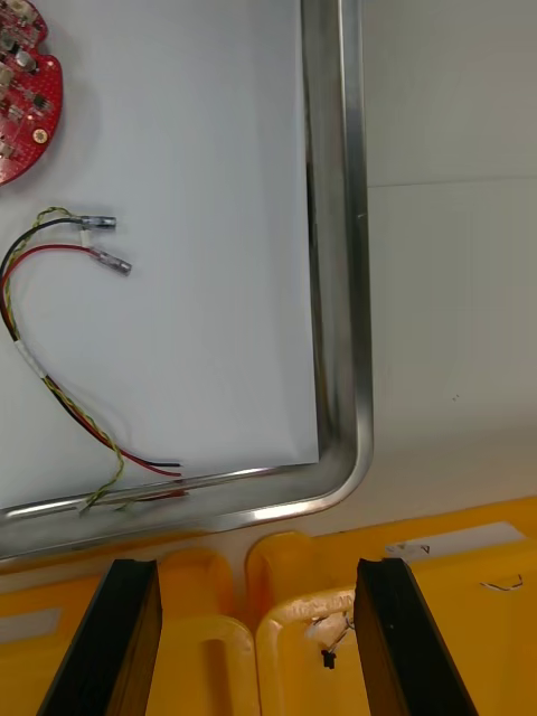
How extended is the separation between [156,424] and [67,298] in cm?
8.7

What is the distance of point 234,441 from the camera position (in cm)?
27.6

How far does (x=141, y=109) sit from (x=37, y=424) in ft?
0.587

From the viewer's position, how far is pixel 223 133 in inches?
9.04

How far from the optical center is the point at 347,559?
27.5 centimetres

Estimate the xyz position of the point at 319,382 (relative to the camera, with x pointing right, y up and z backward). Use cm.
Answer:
(3.7, -1.5, -27.5)

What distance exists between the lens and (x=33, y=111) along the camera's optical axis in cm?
20.0

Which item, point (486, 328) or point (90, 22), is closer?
point (90, 22)

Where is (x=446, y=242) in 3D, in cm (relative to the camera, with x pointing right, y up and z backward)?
(11.6, 7.1, -27.1)

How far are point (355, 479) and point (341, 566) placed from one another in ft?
0.181

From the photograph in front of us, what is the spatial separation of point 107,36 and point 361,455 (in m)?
0.256

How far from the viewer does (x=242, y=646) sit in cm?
23.6

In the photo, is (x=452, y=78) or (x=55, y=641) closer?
(x=55, y=641)

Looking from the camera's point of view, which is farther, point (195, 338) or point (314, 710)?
point (314, 710)

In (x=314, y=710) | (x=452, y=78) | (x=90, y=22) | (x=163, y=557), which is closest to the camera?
(x=90, y=22)

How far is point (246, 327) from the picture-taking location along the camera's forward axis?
0.259 m

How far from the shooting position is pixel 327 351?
0.265 m

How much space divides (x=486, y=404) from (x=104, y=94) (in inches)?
11.81

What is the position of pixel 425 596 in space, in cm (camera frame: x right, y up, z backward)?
(12.9, -18.5, -33.8)

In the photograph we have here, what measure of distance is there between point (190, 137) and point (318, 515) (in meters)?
0.247

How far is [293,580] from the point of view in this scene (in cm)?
26.0

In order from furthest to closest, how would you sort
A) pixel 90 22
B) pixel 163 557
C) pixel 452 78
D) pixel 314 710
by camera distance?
pixel 314 710
pixel 163 557
pixel 452 78
pixel 90 22

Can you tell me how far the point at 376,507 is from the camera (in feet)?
1.024
